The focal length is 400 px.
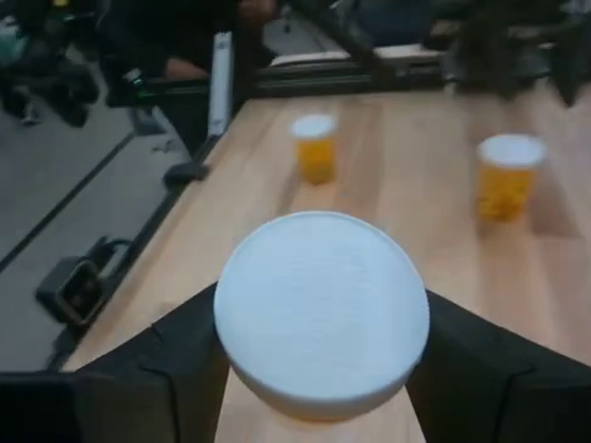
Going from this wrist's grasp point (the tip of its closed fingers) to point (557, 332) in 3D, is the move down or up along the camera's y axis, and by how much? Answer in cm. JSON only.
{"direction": "down", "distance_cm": 5.7}

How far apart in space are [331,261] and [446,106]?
1.724 feet

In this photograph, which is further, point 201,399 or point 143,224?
point 143,224

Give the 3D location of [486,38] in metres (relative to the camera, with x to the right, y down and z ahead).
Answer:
(0.174, -0.166, 0.373)

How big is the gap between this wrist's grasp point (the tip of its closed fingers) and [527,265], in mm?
286

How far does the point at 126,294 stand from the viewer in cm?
37.3

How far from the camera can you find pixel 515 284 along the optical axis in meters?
0.319

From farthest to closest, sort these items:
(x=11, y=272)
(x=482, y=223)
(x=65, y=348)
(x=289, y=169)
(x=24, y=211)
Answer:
1. (x=24, y=211)
2. (x=11, y=272)
3. (x=289, y=169)
4. (x=482, y=223)
5. (x=65, y=348)

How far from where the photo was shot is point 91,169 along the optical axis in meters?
2.189

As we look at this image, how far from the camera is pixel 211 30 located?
0.732 m

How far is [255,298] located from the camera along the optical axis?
8.1 centimetres

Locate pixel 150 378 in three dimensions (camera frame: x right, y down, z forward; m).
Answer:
(-0.020, 0.022, 0.055)

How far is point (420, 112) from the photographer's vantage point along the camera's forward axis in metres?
0.544

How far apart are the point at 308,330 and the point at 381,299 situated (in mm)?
16

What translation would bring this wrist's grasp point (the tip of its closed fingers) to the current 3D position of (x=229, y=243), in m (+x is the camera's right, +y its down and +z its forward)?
(-0.072, 0.002, 0.296)

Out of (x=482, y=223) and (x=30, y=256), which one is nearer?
(x=482, y=223)

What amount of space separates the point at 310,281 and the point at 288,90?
1.981 ft

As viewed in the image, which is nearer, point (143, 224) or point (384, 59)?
point (143, 224)

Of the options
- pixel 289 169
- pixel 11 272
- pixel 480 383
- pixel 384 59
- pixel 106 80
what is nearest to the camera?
pixel 480 383

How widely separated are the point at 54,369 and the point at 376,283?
329 millimetres

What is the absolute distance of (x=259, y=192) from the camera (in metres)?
0.465

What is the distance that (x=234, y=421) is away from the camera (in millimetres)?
268

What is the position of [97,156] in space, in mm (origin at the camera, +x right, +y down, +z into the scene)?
(-1171, -383, 2304)

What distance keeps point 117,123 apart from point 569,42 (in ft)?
8.907

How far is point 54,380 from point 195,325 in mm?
41

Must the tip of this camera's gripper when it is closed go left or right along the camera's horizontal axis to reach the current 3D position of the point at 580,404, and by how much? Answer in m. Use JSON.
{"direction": "right", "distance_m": 0.028}

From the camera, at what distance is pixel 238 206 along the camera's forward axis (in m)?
0.451
